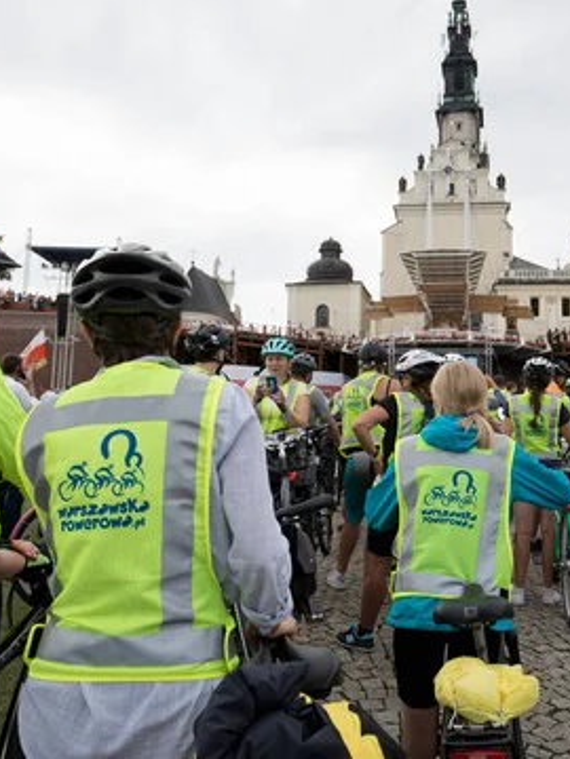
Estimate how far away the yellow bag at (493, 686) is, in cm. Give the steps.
Edges: (434, 682), (538, 700)
Actual size ~ 37.4 cm
Apparent size = sqrt((538 - 434)**2 + (700 - 682)**2) = 106 px
Focal length ~ 710 px
Distance from the camera = focal length * actual size / apparent size = 710 * 37.4 / 106 = 250.5 cm
